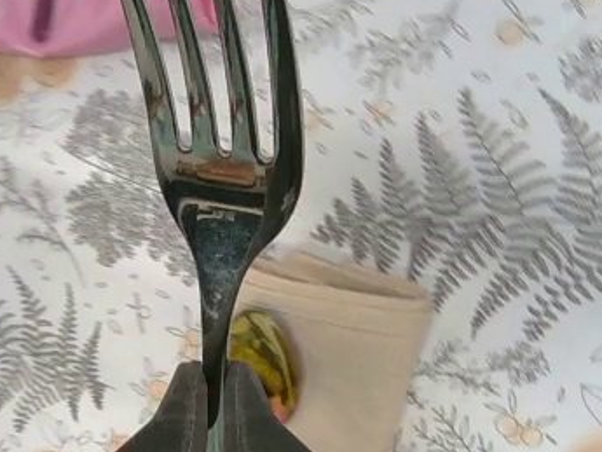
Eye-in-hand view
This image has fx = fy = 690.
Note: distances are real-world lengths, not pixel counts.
Checking: how far is the spot at pixel (x=246, y=14) from the spot at pixel (x=107, y=185)?

4.4 inches

Checking: how far is the spot at pixel (x=416, y=321) from the spot at pixel (x=564, y=164)?

3.3 inches

is the spot at pixel (x=227, y=252) closer than 3.8 inches to the camera

no

